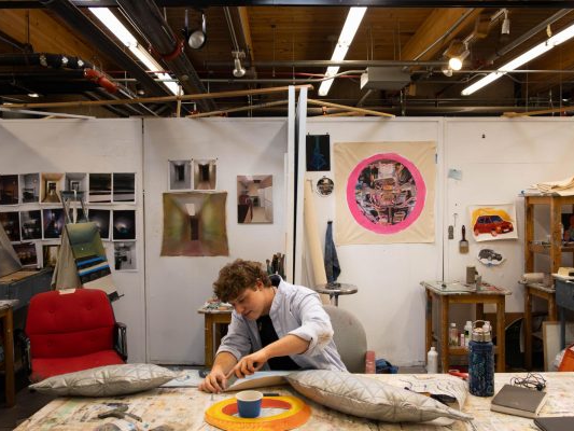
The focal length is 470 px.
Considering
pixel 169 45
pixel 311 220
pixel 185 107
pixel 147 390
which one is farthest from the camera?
pixel 185 107

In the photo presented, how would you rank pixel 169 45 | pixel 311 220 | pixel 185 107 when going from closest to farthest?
1. pixel 169 45
2. pixel 311 220
3. pixel 185 107

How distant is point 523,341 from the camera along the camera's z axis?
456 cm

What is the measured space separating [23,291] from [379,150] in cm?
339

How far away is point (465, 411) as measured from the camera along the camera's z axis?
1.67 metres

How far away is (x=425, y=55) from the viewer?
528 cm

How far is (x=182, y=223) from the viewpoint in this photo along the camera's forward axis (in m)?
4.53

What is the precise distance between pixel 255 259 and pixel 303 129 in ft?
5.51

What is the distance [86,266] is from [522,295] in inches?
161

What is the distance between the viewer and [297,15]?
15.9 feet

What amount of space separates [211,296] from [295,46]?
3.34 m

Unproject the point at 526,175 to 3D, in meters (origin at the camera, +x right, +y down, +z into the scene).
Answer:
(2.34, -0.40, 4.65)

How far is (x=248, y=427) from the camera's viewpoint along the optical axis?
5.03 feet

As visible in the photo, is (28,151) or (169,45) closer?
(169,45)

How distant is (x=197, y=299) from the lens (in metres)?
4.55

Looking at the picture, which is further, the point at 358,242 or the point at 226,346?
the point at 358,242

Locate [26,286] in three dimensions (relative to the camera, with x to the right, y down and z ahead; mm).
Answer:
(-2176, 589, 3944)

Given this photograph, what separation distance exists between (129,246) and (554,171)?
165 inches

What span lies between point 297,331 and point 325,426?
1.32 feet

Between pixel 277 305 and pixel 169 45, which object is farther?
pixel 169 45

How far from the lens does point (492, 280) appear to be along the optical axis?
4641mm

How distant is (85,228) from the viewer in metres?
4.18

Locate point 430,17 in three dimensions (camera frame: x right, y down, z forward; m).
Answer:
(1.46, -2.01, 4.84)
